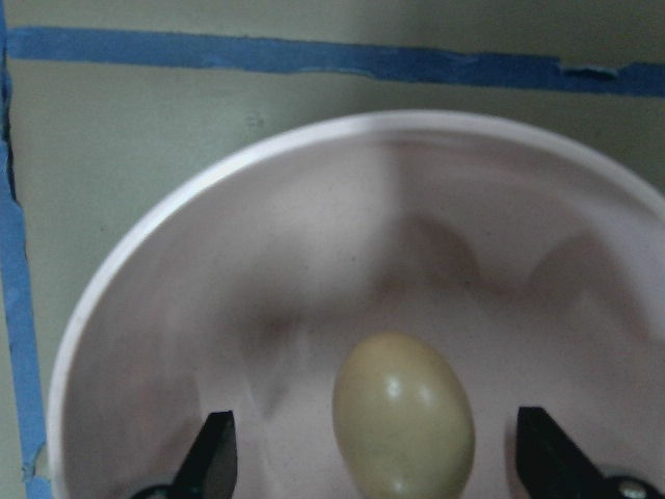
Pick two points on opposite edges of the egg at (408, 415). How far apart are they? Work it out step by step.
True span ≈ 4.2 cm
Opposite edges: (333, 415), (471, 415)
Span in the image = 471 - 333 = 138 px
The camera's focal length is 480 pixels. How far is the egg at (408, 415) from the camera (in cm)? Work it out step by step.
Distance from the camera = focal length × true span / span in the image = 480 × 4.2 / 138 = 14.6 cm
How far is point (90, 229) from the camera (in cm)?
16.0
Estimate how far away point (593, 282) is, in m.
0.126
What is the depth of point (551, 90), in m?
0.149
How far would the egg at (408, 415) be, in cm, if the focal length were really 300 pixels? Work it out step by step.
Distance from the camera = focal length × true span / span in the image = 300 × 4.2 / 138 = 9.1 cm
